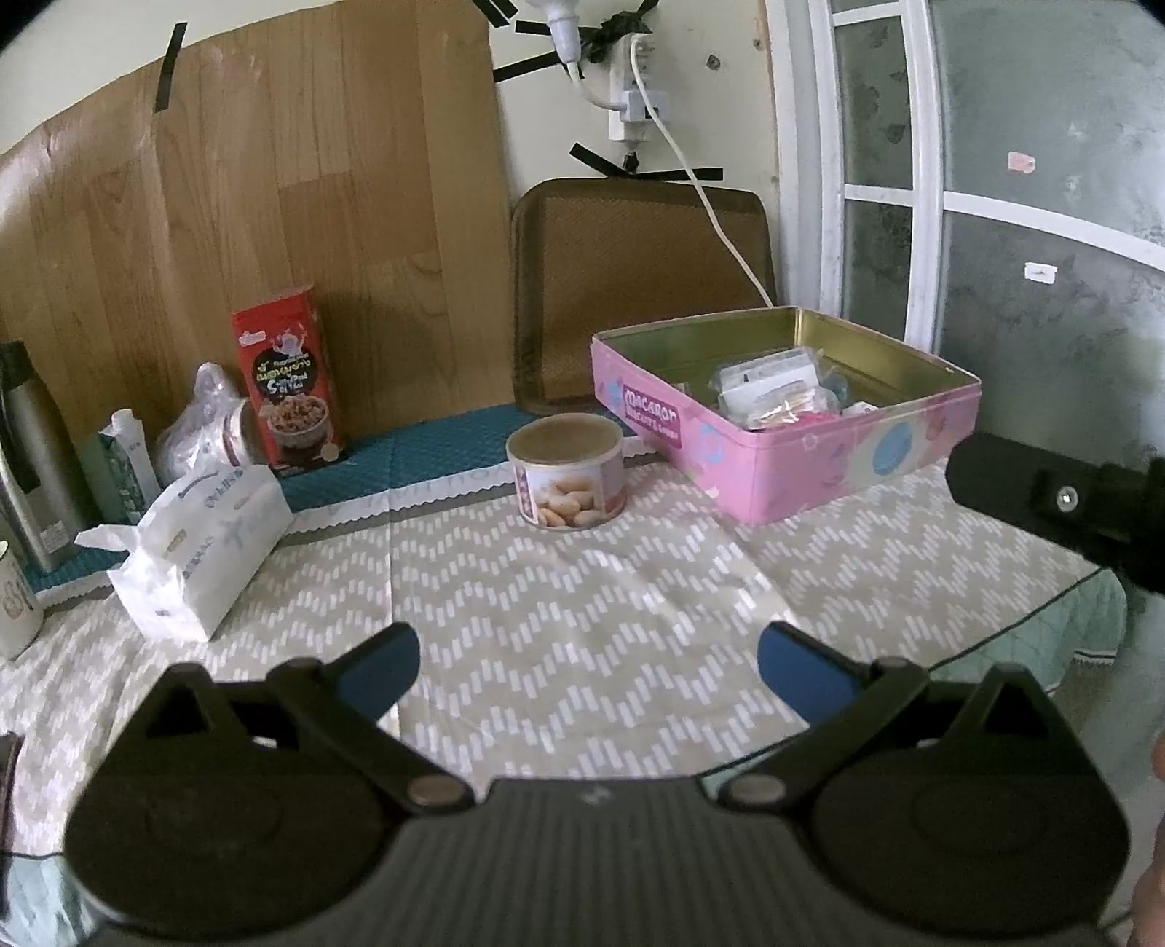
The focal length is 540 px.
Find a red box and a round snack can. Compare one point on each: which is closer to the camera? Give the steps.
Red box: pixel (289, 386), depth ≈ 45.8 cm
Round snack can: pixel (566, 472), depth ≈ 34.7 cm
Compare the depths: 34.7 < 45.8
Answer: round snack can
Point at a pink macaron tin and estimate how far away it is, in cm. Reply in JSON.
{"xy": [837, 465], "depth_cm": 35.5}
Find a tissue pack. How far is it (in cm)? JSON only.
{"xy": [196, 547], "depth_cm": 29.2}
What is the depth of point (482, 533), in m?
0.372
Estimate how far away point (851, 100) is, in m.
0.512
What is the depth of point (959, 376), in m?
0.423
